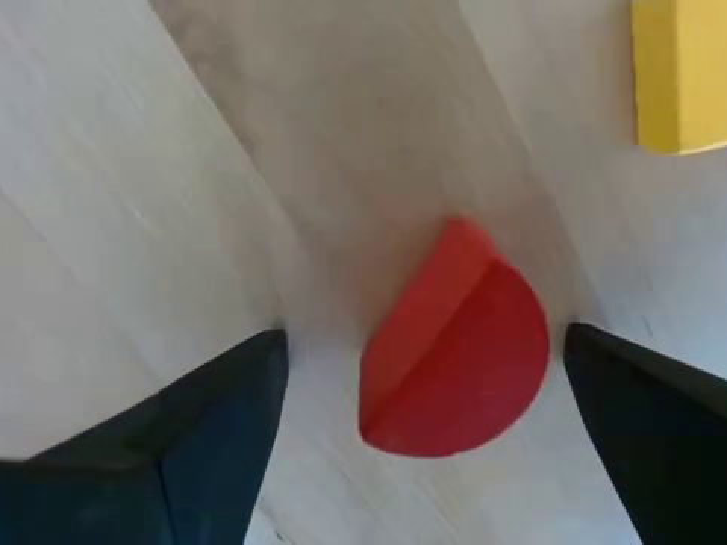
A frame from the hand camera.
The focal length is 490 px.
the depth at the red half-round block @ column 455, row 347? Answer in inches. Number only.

3.4

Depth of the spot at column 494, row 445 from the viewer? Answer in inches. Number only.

4.5

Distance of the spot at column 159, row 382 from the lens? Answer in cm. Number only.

11.2

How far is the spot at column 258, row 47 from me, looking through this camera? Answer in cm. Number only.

9.2

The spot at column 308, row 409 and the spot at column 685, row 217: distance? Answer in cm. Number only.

9.2

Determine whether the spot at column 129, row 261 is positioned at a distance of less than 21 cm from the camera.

Yes.

